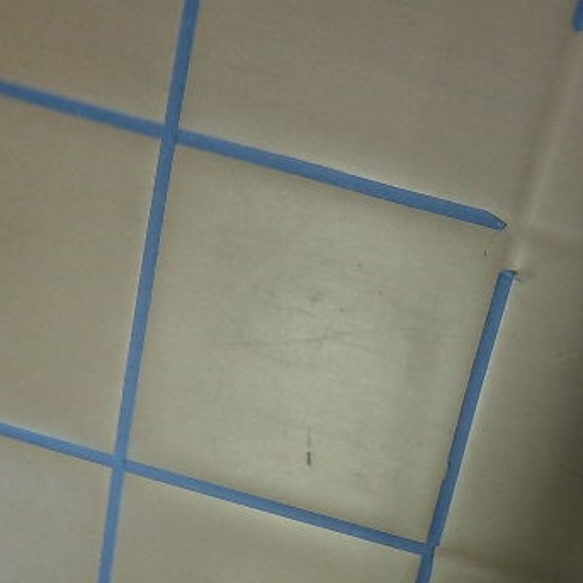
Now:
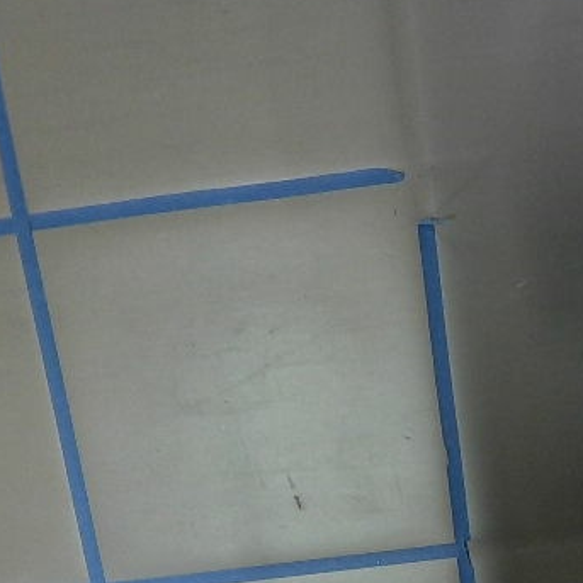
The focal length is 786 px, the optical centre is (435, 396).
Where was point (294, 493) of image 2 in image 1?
[308, 450]
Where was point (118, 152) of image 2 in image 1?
[272, 108]
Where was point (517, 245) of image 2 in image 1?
[577, 323]
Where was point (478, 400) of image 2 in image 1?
[491, 436]
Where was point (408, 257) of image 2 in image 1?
[481, 296]
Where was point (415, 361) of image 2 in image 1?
[452, 383]
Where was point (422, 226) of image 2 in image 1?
[502, 275]
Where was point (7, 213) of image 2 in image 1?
[161, 119]
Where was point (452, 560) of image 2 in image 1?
[418, 556]
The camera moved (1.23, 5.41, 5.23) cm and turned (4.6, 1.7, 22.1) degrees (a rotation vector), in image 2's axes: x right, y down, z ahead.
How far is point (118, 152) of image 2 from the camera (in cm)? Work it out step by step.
In image 1: (272, 108)
Lens distortion: small
Corrected for the turn = (272, 108) rotated by (-4.6, -1.7, -22.1) degrees = (168, 259)
Shift in y = 259 - 152 = 107 px
Pixels from centre = 259 - 396 = -137 px
Depth = (focal length * move down - pixels from centre * move ahead) / shift = (786 * 5.41 - (-137) * 5.23) / 107 = (4252.26 - (-716.51)) / 107 = 4968.77 / 107 = 46.4 cm
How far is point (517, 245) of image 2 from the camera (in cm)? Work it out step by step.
In image 1: (577, 323)
Lens distortion: small
Corrected for the turn = (577, 323) rotated by (-4.6, -1.7, -22.1) degrees = (527, 342)
Shift in y = 342 - 245 = 97 px
Pixels from centre = 342 - 396 = -54 px
Depth = (focal length * move down - pixels from centre * move ahead) / shift = (786 * 5.41 - (-54) * 5.23) / 97 = (4252.26 - (-282.42)) / 97 = 4534.68 / 97 = 46.7 cm
